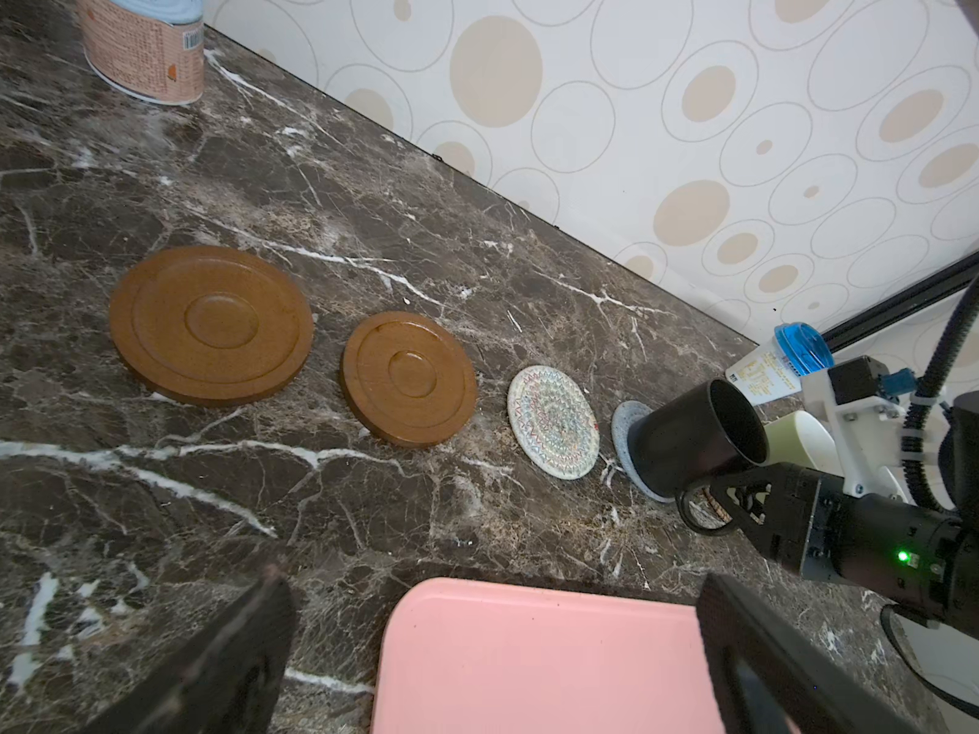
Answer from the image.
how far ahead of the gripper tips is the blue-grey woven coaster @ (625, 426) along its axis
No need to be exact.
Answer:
299 millimeters
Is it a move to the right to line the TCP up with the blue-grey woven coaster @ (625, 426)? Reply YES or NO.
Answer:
YES
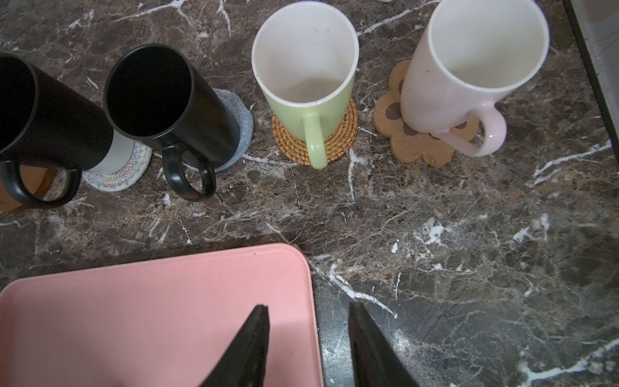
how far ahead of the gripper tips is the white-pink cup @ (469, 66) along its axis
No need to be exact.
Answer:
177 millimeters
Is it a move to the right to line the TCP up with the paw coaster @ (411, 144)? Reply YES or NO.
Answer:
YES
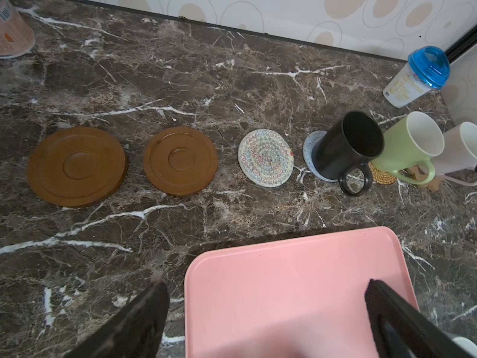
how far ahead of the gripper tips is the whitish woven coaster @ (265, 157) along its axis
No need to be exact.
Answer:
279 millimeters
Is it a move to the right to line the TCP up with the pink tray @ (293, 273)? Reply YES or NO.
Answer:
YES
